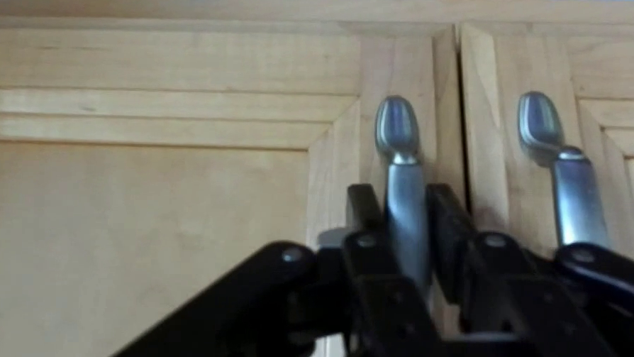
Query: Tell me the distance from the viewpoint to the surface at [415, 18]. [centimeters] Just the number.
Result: 22.2
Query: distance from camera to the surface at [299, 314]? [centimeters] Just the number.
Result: 12.0
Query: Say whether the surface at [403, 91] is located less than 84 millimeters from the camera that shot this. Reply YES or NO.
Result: NO
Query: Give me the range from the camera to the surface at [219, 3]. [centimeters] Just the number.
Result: 23.4
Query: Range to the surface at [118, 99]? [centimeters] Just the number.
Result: 19.8
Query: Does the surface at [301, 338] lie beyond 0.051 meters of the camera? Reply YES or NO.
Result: YES
